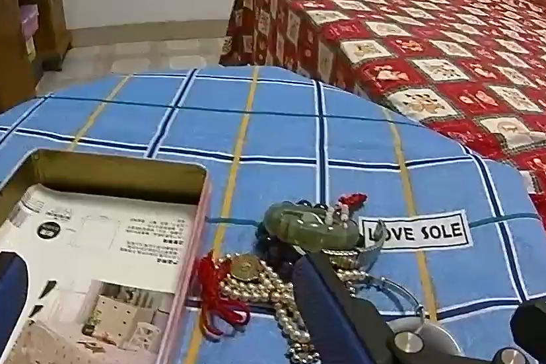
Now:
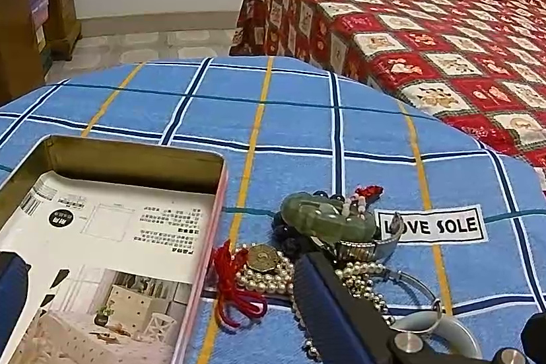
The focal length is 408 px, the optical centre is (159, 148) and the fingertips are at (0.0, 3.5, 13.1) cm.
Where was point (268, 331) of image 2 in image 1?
[251, 338]
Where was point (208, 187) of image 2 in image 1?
[193, 198]
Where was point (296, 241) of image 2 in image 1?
[279, 250]
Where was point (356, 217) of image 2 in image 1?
[338, 225]
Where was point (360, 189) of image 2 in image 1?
[343, 197]
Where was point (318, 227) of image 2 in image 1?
[300, 236]
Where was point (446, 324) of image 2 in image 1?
[430, 329]
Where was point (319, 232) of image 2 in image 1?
[301, 241]
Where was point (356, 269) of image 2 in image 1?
[340, 276]
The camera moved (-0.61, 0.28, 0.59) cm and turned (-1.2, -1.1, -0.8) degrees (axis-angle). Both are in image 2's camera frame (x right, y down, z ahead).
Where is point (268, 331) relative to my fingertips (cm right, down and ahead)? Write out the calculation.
Match in image 1: (251, 338)
Lens distortion: too large to triangulate
Depth by eye ≈ 22.0 cm
Right of the camera ≈ 6.5 cm
Down from the camera ≈ 10.9 cm
Offset = (right, down, depth) - fingertips = (6.5, 10.9, 22.0) - (0.0, 3.5, 13.1) = (6.5, 7.4, 8.9) cm
Between the fingers? no
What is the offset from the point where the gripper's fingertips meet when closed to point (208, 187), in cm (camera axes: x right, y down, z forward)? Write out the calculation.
Match in image 1: (193, 198)
Lens distortion: small
Corrected for the turn = (193, 198) rotated by (1.2, 1.1, 0.8) degrees = (200, 190)
Parallax in x = 200 - 208 = -8 px, too small to triangulate
Depth by eye ≈ 31.2 cm
Right of the camera = (x - centre x) * depth / focal length = (208 - 159) * 31.2 / 408 = 3.7 cm
Down from the camera = (y - centre y) * depth / focal length = (187 - 148) * 31.2 / 408 = 3.0 cm
Offset = (right, down, depth) - fingertips = (3.7, 3.0, 31.2) - (0.0, 3.5, 13.1) = (3.7, -0.5, 18.1) cm
Between the fingers? no
